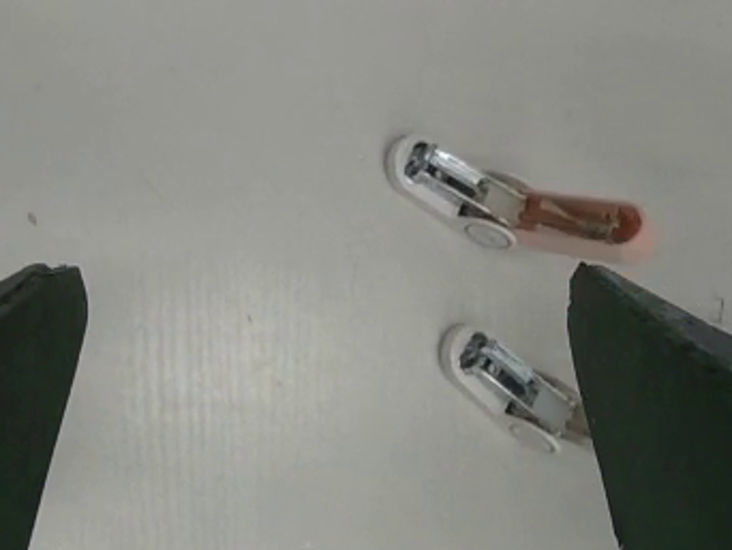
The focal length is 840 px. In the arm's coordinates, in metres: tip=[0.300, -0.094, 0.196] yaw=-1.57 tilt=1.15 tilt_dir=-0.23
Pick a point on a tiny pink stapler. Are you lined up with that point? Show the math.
Tiny pink stapler: pixel (497, 210)
Spot straight below the gripper: (108, 319)
Error right in the picture ≈ 0.158 m
Error up in the picture ≈ 0.049 m
Picture right, in the arm's axes = (cos(yaw), sin(yaw)) = (cos(-1.57), sin(-1.57)) = (0.001, -1.000)
Picture up, in the arm's axes = (-sin(yaw), cos(yaw)) = (1.000, 0.001)
Move = error right · picture right + error up · picture up = 0.158 · (0.001, -1.000) + 0.049 · (1.000, 0.001) = (0.049, -0.158) m
Goal = tip + move = (0.300, -0.094) + (0.049, -0.158) = (0.349, -0.252) m
Length of the move = √(0.049² + (-0.158)²) = 0.165 m
Lined up (within 0.02 m)? 0.165 ≥ 0.02, so no
